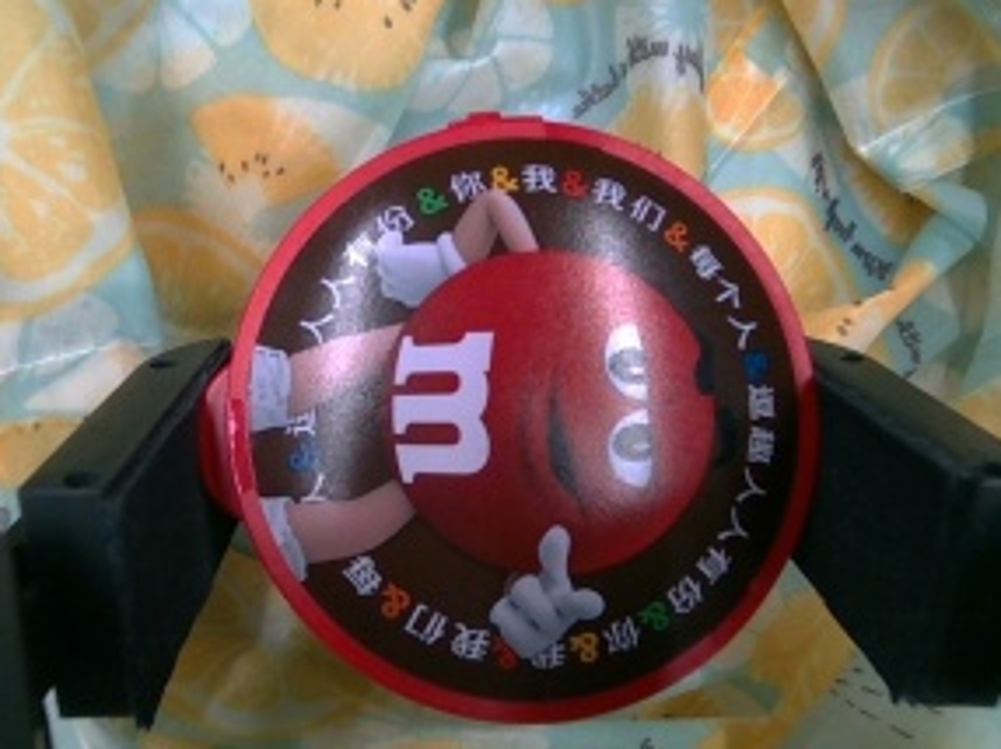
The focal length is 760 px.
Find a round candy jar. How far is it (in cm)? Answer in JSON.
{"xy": [516, 418], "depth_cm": 8.1}
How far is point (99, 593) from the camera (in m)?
0.065
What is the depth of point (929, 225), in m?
0.165
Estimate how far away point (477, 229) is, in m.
0.082
